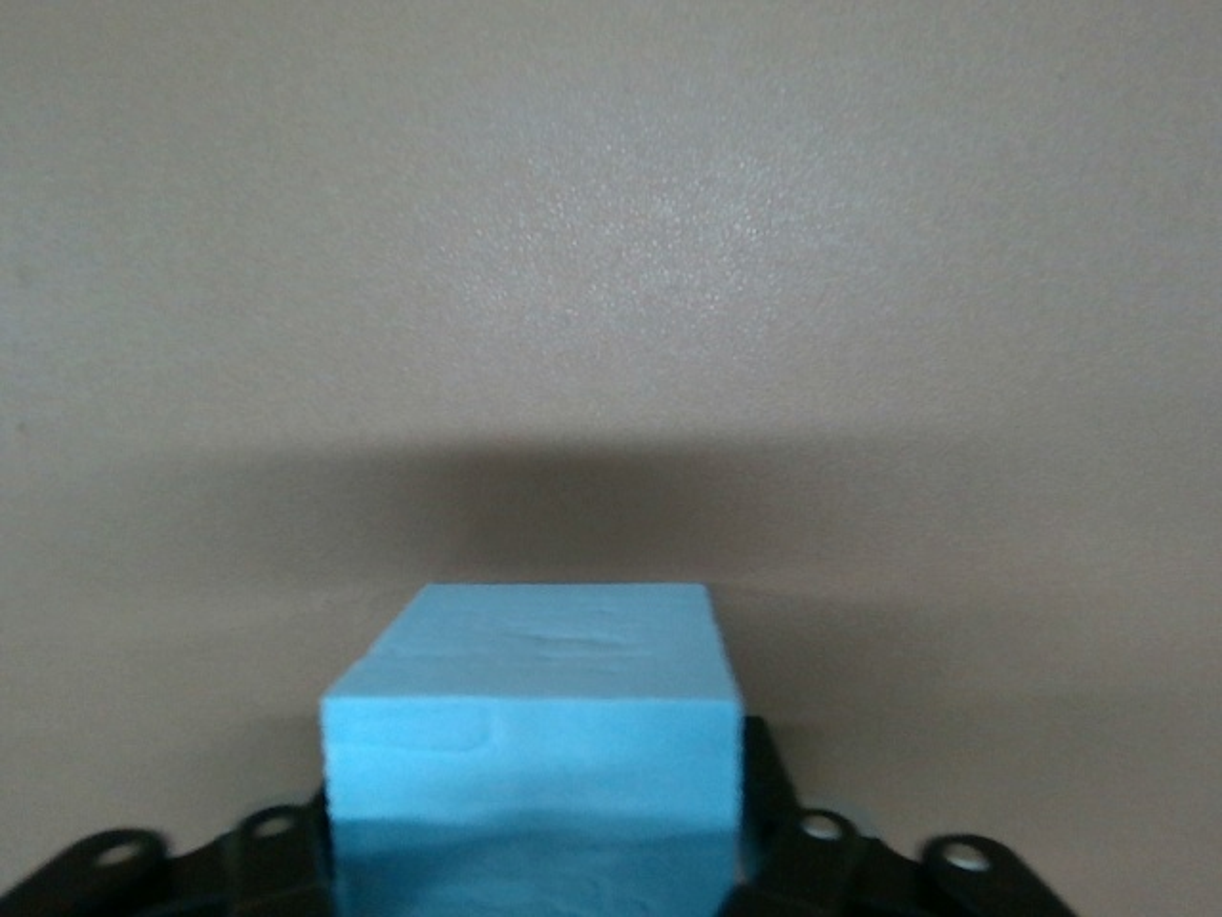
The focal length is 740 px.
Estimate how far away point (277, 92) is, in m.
0.143
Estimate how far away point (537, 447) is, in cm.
15.3
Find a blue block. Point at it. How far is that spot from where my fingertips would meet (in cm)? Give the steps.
Where the fingertips would meet: at (570, 746), depth ≈ 16.4 cm
Blue block: at (531, 744), depth ≈ 10.5 cm
Forward = object depth − fingertip depth = 10.5 − 16.4 = -5.9 cm
Right of the fingertips ≈ -0.2 cm
Down from the fingertips ≈ -2.3 cm
Distance = √(forward² + right² + down²) = √((-5.9)² + (-0.2)² + (-2.3)²) = 6.3 cm
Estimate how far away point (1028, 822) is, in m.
0.164
